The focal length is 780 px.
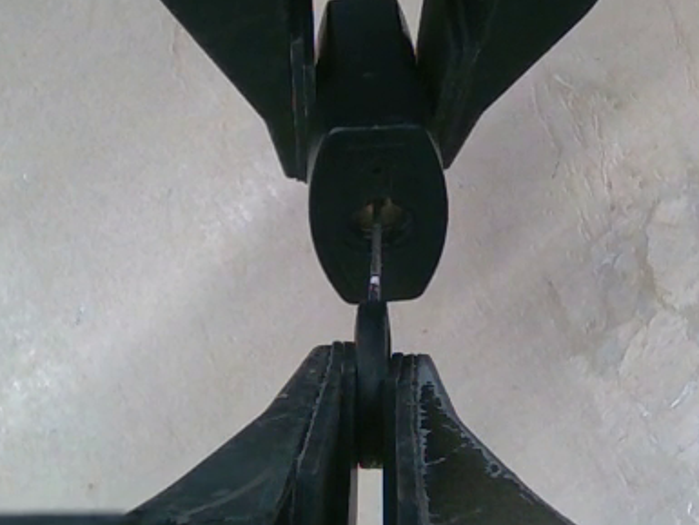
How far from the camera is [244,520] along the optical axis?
73mm

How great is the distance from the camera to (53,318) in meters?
0.296

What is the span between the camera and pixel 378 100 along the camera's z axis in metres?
0.153

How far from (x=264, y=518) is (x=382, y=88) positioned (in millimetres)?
103

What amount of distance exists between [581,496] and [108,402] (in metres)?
0.172

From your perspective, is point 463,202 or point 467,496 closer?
point 467,496

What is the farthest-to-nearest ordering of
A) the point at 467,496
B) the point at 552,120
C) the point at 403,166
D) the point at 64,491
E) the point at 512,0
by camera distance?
the point at 552,120, the point at 64,491, the point at 403,166, the point at 512,0, the point at 467,496

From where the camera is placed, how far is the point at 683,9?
12.45 inches

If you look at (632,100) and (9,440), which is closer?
(9,440)

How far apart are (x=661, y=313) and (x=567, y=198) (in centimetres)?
5.6

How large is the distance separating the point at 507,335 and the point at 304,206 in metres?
0.091

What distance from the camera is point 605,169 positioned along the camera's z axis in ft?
0.988

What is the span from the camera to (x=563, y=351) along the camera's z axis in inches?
11.24

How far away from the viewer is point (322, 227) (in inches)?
6.65

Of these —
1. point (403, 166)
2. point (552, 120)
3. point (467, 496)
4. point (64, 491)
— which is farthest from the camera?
point (552, 120)

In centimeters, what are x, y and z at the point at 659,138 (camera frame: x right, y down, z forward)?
(12.6, -5.0, 30.3)

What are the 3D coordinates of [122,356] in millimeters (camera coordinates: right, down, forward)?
(-81, 34, 292)

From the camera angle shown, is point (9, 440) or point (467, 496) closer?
point (467, 496)

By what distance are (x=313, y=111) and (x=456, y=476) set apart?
0.317ft

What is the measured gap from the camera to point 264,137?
12.19 inches

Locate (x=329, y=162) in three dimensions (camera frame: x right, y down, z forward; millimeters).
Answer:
(-4, -20, 154)

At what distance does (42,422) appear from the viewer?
287mm
